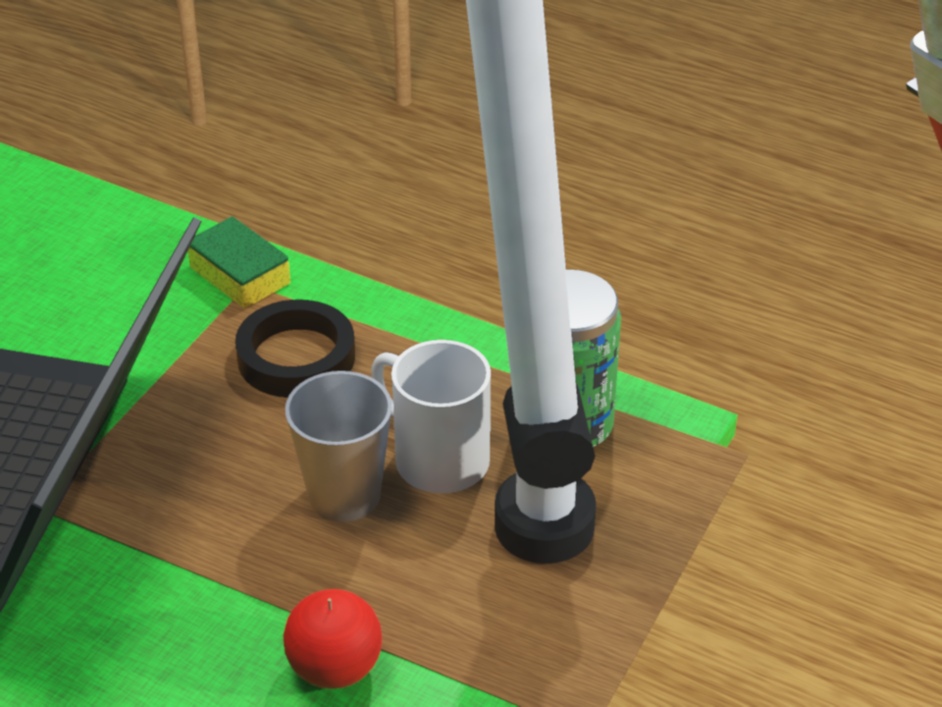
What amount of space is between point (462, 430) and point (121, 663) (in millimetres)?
320

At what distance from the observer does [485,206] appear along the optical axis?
3153mm

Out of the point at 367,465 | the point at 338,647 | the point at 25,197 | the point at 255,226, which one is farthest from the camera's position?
the point at 255,226

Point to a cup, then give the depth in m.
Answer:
(344, 465), 1.419 m

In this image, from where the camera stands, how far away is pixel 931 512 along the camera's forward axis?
2.612 m

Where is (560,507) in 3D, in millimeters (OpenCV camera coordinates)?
(70, 120, 1421)

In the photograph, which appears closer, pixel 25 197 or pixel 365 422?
pixel 365 422

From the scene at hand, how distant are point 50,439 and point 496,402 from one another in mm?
380

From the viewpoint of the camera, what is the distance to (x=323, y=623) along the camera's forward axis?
1.312 metres

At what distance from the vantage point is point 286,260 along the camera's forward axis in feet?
5.503

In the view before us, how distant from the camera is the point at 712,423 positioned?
1561 millimetres

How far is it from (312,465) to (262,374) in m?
0.171

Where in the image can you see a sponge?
(238, 261)

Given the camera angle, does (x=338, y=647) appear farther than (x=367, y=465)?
No

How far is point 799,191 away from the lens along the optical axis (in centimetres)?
318.4

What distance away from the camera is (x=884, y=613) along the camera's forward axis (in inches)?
97.34

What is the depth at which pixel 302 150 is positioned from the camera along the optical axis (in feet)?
10.752

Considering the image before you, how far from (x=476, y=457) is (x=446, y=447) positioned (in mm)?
35

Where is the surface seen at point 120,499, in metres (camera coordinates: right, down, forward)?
(-0.288, 0.120, 1.493)
